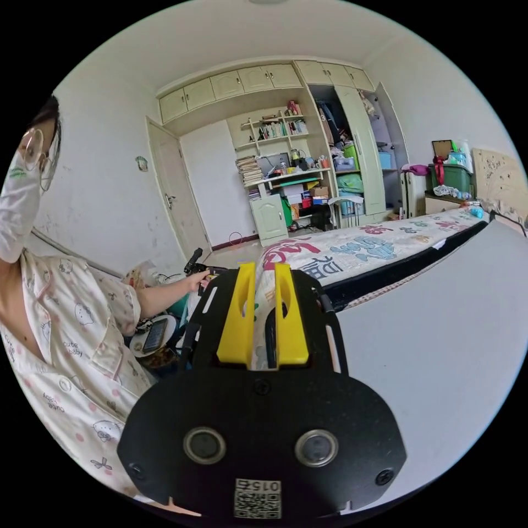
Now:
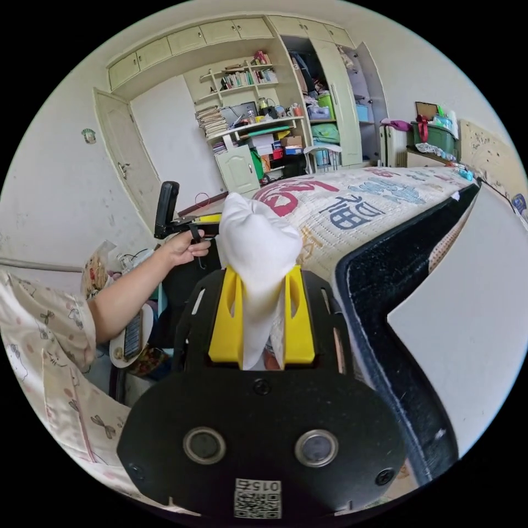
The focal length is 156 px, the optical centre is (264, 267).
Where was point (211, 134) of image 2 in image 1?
[248, 182]
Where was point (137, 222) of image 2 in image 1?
[176, 249]
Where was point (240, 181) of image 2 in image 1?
[270, 227]
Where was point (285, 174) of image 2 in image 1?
[312, 222]
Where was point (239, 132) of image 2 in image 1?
[272, 182]
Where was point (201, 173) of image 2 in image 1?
[237, 215]
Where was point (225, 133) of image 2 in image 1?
[260, 182]
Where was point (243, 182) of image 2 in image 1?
[273, 228]
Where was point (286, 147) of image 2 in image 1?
[314, 197]
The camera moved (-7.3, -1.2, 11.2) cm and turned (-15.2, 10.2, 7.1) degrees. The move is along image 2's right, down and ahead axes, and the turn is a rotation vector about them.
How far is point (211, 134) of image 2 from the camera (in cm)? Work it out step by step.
In image 1: (248, 182)
Lens distortion: too large to triangulate
Estimated depth ~ 122.3 cm
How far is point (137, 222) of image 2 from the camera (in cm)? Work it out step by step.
In image 1: (176, 249)
Lens distortion: too large to triangulate
Estimated depth ~ 117.6 cm
